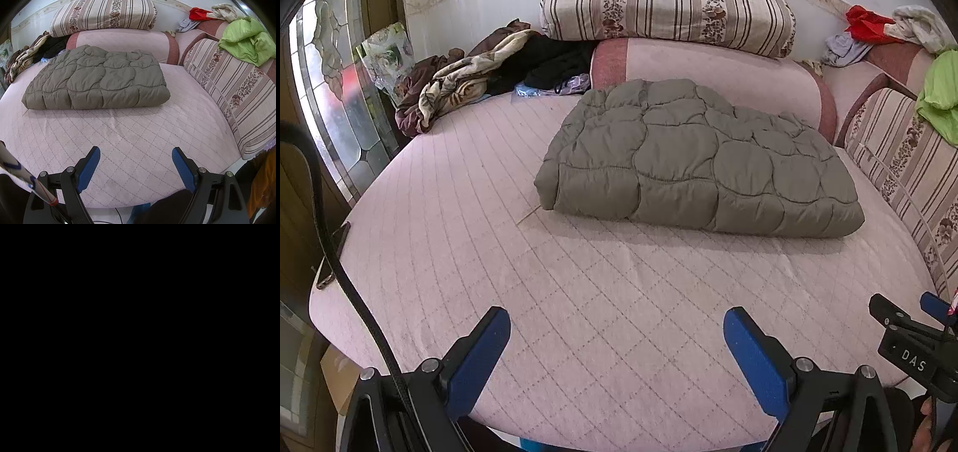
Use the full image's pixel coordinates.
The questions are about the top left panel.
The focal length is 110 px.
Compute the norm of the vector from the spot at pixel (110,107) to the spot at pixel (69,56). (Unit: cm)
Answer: 29.4 cm
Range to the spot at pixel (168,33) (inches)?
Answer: 26.2 in
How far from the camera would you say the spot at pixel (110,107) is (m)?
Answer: 0.295 m
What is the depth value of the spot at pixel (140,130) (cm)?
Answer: 29.3 cm
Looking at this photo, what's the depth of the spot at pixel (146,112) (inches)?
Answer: 13.4 in
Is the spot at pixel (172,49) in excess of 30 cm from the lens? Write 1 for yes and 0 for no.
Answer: 1
